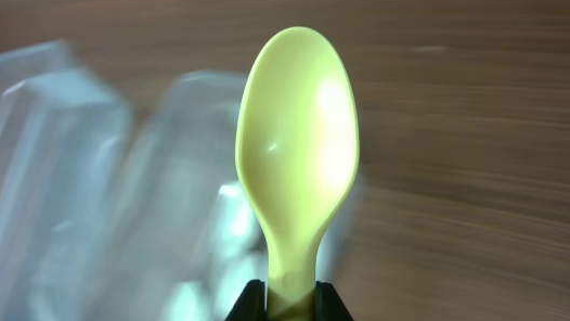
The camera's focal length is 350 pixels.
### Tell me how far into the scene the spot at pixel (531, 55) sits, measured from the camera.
Close to 0.263 m.

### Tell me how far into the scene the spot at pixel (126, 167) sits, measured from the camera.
Close to 0.374 m.

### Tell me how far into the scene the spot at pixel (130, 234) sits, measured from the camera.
Close to 0.340 m.

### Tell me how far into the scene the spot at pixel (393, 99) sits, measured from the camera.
Close to 0.291 m.

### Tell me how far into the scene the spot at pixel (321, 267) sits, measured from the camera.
Close to 0.263 m.

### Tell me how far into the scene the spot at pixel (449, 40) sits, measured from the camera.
Close to 0.291 m.

